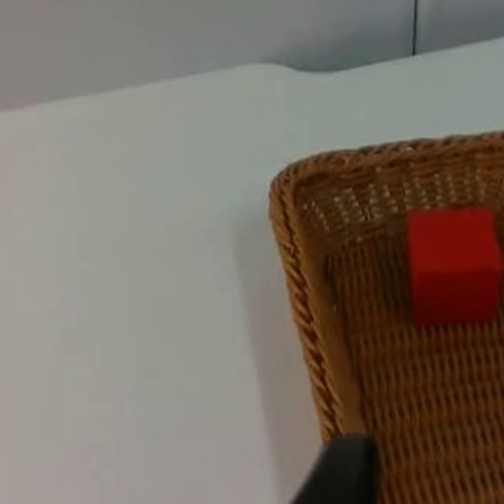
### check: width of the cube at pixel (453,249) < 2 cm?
no

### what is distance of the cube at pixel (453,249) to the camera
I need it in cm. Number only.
55.0

